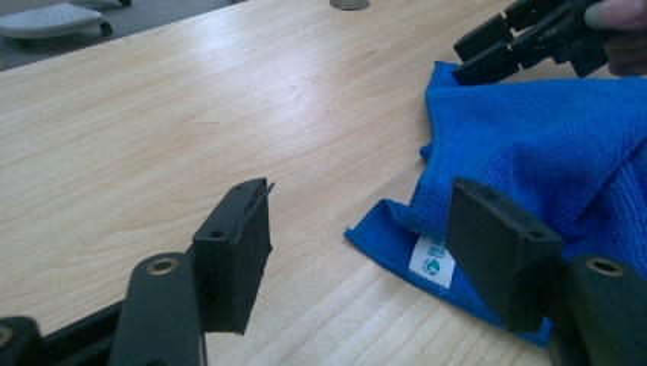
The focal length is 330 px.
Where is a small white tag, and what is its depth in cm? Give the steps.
Pixel: (432, 263)
Endpoints: (427, 278), (442, 241)
Apparent span = sqrt((442 - 427)^2 + (278 - 241)^2) = 40 px
True span ≈ 1.9 cm
Distance = focal length * true span / apparent span = 330 * 1.9 / 40 = 15.7 cm
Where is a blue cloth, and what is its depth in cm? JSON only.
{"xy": [545, 139], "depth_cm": 14.8}
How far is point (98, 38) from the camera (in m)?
1.53
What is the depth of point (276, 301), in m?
0.16
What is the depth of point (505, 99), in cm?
19.3
